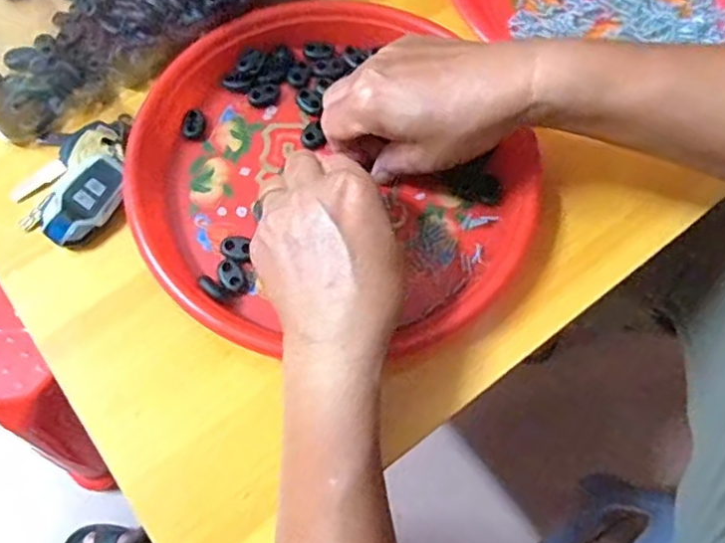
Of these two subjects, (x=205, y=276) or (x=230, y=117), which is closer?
(x=205, y=276)

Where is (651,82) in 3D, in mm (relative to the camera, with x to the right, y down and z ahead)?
(134, -89, 304)

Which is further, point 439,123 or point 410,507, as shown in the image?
point 410,507

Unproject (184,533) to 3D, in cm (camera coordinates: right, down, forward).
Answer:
(-8.9, 13.2, 30.7)

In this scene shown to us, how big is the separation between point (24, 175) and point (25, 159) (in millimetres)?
11

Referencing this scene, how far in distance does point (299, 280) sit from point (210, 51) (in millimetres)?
193

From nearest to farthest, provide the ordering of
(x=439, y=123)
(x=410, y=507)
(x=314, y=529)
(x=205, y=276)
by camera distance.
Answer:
(x=314, y=529) → (x=439, y=123) → (x=205, y=276) → (x=410, y=507)

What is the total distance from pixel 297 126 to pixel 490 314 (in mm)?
171

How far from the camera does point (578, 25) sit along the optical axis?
447mm

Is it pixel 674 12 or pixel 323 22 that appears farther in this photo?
pixel 674 12

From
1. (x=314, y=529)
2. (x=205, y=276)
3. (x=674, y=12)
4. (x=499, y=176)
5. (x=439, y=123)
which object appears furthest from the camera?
(x=674, y=12)

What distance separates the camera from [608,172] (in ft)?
1.355

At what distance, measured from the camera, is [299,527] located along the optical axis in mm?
275

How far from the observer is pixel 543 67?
30.7cm

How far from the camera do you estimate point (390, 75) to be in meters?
0.320

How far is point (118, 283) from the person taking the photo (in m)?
0.357

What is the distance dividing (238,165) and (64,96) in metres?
0.126

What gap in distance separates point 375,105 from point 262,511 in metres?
0.215

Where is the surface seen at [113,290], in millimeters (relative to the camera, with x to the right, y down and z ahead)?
(-146, 11, 354)

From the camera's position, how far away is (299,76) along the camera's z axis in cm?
41.5

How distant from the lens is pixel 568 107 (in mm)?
310

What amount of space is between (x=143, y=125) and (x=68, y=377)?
158 millimetres

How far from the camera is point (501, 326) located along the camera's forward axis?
0.385 meters
